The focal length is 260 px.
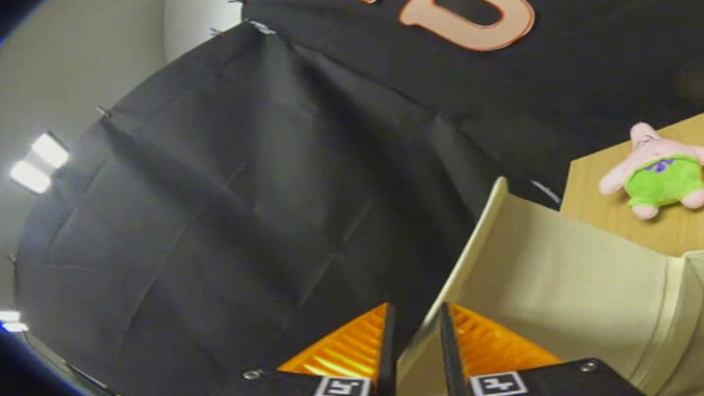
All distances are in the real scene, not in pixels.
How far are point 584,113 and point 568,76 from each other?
10.1 centimetres

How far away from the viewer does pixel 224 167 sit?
51.1 centimetres

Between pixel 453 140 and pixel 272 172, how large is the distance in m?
0.434

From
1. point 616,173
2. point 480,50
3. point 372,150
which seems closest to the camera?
point 616,173

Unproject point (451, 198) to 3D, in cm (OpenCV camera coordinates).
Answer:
(24.5, 0.3, 62.2)

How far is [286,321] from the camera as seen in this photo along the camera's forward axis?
0.471m

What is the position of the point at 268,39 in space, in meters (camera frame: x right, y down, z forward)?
(-0.256, -0.433, 0.638)

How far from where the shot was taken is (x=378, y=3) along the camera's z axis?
1.540 feet

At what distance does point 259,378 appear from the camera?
3.09 inches

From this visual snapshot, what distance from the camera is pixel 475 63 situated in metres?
0.479

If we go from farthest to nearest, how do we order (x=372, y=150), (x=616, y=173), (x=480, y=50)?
(x=372, y=150) → (x=480, y=50) → (x=616, y=173)

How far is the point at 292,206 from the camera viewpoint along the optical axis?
1.739 feet

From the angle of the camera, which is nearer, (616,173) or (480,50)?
(616,173)

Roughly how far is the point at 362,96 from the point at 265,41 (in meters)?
0.335

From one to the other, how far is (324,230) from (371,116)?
0.967ft

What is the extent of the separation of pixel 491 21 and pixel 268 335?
0.751 meters

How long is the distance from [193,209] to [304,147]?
0.871ft

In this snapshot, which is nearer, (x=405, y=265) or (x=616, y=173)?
(x=616, y=173)

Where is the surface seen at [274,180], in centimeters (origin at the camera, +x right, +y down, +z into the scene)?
(-15.9, -3.4, 53.3)

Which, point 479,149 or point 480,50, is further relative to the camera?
point 479,149

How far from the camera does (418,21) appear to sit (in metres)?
0.467

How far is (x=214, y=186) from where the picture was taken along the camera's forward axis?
49.8 cm

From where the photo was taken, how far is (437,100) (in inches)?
23.70
